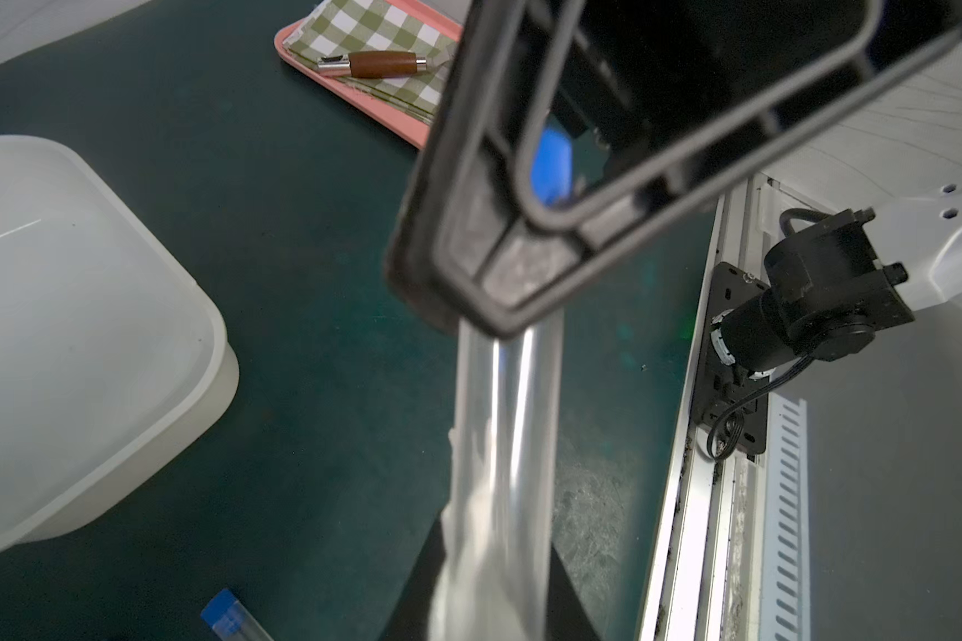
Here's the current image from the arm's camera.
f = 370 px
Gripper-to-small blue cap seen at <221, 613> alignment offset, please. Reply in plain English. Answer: Pointing the fingers straight at the small blue cap seen at <221, 613> calls for a shift of 0.154 m left and 0.153 m down.
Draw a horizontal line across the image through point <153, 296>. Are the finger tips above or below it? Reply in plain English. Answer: In the image, the finger tips are below point <153, 296>.
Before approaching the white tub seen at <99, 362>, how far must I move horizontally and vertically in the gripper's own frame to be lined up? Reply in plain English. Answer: To line the gripper up with the white tub seen at <99, 362> in its own frame, it should move 0.275 m left and 0.057 m down.
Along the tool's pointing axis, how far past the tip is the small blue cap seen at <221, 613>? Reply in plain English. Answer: Looking down the gripper's axis, the fingertips are behind the small blue cap seen at <221, 613> by 0.059 m.
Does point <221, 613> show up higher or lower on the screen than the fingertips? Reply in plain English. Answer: Point <221, 613> is lower in the picture.
